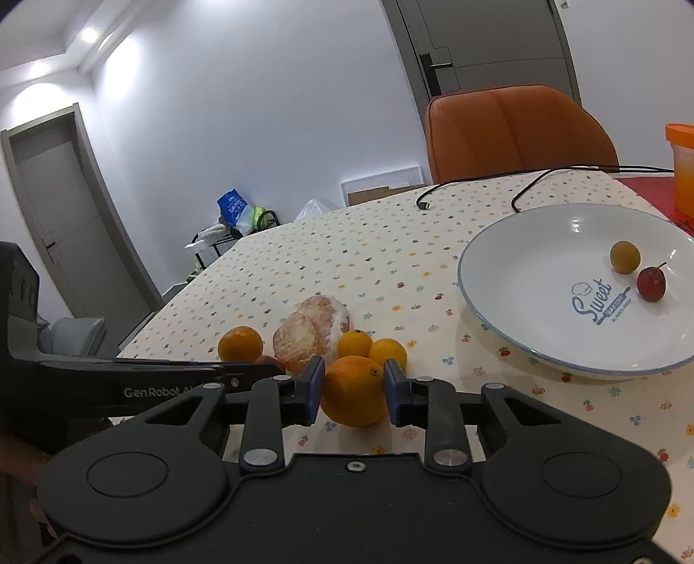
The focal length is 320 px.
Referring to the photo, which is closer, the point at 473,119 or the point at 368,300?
the point at 368,300

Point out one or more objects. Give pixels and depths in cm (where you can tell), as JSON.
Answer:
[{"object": "tan round fruit", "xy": [625, 256], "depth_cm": 18.7}, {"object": "small red fruit", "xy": [651, 282]}, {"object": "white plate", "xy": [541, 313], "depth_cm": 20.1}]

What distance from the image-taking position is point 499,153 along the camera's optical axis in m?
0.589

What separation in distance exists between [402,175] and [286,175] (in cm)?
68.4

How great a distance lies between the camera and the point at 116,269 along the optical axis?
2.152 meters

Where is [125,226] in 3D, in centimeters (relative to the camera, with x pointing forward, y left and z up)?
(217.8, 193.2, 51.8)

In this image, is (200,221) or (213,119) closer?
(213,119)

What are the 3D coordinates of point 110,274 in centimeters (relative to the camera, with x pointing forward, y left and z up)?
(210.0, 200.8, 11.8)

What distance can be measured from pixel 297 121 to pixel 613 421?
72.87 inches

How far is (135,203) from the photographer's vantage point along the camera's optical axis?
7.211ft

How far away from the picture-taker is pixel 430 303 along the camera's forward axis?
25.8cm

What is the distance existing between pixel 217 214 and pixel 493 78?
6.211ft

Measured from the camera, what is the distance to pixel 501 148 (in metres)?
0.589

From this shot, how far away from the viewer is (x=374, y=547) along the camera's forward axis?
3.6 centimetres

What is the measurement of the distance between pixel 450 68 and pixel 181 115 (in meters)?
1.673

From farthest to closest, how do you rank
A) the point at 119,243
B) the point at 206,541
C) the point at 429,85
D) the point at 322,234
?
the point at 119,243 > the point at 429,85 > the point at 322,234 > the point at 206,541

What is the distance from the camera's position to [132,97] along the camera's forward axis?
166.7cm

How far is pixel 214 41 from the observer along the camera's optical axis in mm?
1390
